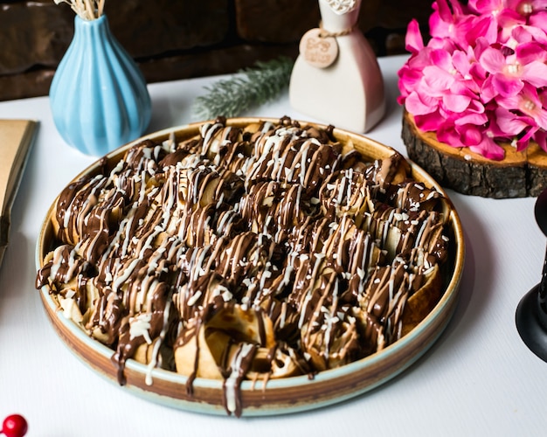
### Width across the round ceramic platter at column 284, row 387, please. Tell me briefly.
Something like 24.4 cm.

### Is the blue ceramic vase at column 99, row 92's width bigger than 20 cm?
No

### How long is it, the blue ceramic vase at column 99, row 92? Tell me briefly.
Best guess, 10.8 cm.

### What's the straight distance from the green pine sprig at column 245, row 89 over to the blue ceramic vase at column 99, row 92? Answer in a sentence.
I'd say 14.5 cm.

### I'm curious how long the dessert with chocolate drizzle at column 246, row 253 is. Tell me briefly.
Somewhere around 27.5 cm.

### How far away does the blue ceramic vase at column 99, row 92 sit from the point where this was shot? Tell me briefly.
Around 89.8 cm.

